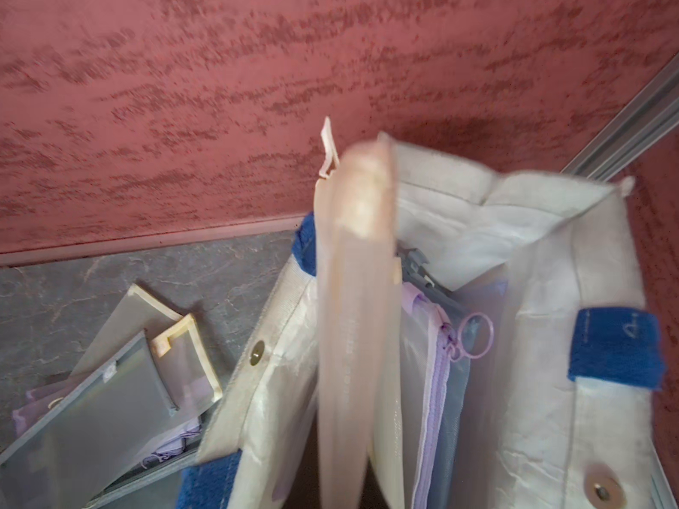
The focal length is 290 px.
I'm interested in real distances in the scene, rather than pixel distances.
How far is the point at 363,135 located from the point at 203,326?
0.324 meters

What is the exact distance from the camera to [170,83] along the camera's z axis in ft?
0.747

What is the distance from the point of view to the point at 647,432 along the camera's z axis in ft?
0.458

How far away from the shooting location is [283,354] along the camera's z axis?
0.638 ft

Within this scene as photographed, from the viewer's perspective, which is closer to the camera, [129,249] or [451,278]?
[451,278]

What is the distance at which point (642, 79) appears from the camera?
0.282 meters

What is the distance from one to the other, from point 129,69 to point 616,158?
503mm

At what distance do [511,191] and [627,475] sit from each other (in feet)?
0.468

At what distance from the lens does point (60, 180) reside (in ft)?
1.069

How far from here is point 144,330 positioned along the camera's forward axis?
1.255ft

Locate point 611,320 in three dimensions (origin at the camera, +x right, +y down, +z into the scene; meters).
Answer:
(0.146, 0.033, 0.162)

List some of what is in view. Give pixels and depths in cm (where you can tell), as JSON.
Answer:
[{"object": "lilac-zipped pouch", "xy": [433, 376], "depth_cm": 16.6}, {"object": "cream mesh pencil pouch", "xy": [355, 287]}]

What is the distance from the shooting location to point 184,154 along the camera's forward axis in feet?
1.000

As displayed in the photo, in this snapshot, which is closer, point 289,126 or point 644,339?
point 644,339

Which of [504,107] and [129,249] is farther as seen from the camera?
[129,249]

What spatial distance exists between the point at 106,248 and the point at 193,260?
0.162 m

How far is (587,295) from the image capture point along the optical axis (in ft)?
0.581

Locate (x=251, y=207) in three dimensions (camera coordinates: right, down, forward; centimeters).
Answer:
(-13.2, -6.5, 42.6)
